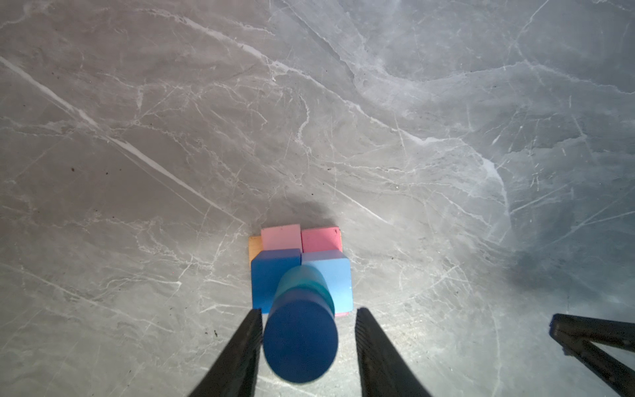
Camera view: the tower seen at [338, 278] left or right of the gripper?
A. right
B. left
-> A
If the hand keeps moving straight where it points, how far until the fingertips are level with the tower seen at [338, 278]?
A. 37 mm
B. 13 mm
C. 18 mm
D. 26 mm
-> A
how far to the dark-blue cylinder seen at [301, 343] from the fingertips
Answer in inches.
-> 0.3 in
